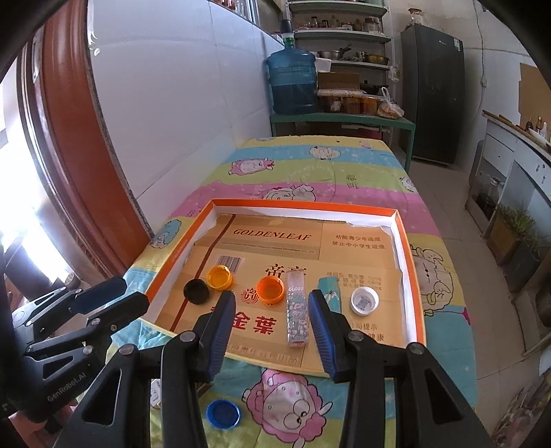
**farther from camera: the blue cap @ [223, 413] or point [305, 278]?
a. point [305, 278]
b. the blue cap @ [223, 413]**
a

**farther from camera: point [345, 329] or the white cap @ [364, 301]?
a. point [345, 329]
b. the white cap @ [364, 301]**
b

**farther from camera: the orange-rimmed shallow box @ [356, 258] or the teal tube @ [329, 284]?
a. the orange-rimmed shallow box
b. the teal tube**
a

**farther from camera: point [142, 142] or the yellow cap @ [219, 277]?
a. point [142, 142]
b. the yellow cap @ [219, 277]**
a

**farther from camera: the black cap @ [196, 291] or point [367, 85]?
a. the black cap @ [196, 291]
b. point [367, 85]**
b

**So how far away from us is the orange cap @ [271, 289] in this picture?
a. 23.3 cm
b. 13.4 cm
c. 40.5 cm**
a

